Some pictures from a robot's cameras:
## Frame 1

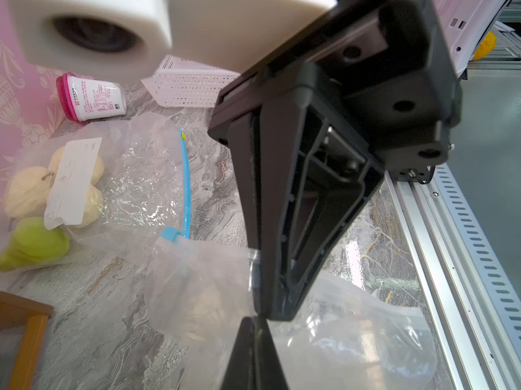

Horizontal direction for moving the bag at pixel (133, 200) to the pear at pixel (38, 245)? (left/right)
Left.

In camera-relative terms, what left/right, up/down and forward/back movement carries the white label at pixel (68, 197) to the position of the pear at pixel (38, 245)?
Left by 5.0 centimeters; down by 6.1 centimeters; forward by 1.2 centimeters.

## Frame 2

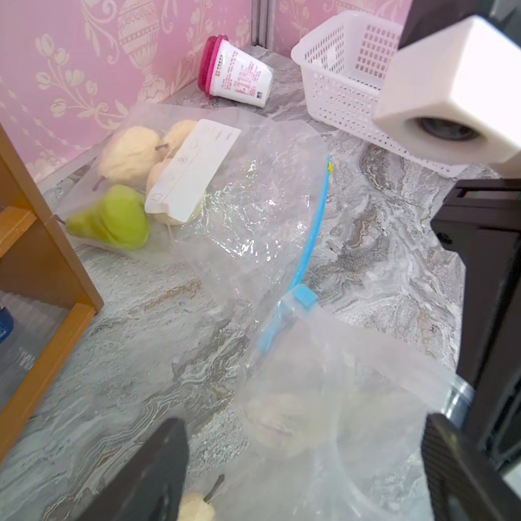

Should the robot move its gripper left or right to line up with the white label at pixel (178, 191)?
Left.

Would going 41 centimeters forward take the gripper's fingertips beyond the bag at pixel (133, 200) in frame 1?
Yes.

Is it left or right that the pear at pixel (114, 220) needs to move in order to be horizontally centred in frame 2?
Right.

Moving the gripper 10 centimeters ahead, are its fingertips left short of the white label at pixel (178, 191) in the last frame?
Yes.

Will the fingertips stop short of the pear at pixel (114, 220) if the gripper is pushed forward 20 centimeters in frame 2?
Yes.

